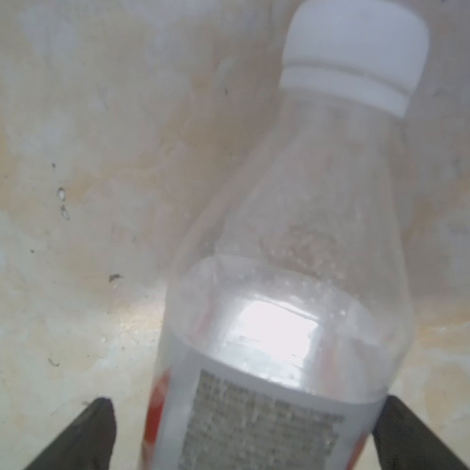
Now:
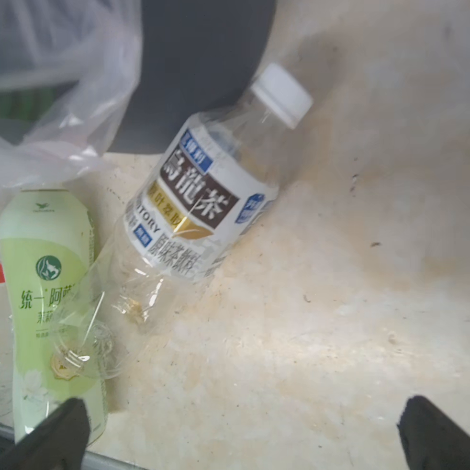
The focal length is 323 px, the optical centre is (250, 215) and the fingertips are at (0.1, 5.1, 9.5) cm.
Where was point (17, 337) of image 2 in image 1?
out of view
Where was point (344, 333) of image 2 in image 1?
[112, 391]
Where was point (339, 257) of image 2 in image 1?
[76, 302]
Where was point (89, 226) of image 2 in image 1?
out of view
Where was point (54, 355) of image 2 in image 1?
out of view
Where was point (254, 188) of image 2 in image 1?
out of view
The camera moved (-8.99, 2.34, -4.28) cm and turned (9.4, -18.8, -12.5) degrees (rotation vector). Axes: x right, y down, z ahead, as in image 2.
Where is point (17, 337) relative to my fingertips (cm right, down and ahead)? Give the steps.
Same point in image 1: out of view, so can't triangulate
Depth by eye ≈ 22.3 cm
Right of the camera ≈ -16.1 cm
Down from the camera ≈ 7.8 cm
From the fingertips = (right, down, depth) - fingertips = (-16.1, 7.8, 22.3) - (0.1, 5.1, 9.5) = (-16.2, 2.7, 12.8) cm
Between the fingers? no
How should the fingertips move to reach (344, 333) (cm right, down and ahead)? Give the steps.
Same point in image 1: (112, 391)
Lens distortion: small
Without the rotation = (112, 391) rotated by (-9.4, 18.8, 12.5) degrees = (178, 420)
Parallax in x = 178 - 344 = -166 px
Pixels from centre = 178 - 250 = -72 px
Depth = (focal length × move right - pixels from centre × move ahead) / parallax = (323 × (-8.99) - (-72) × (-4.28)) / (-166) = (-2903.77 - 308.16) / (-166) = -3211.93 / (-166) = 19.3 cm
Right of the camera ≈ 5.7 cm
Down from the camera ≈ 6.5 cm
From the fingertips = (right, down, depth) - fingertips = (5.7, 6.5, 19.3) - (0.1, 5.1, 9.5) = (5.6, 1.4, 9.8) cm
Between the fingers? no
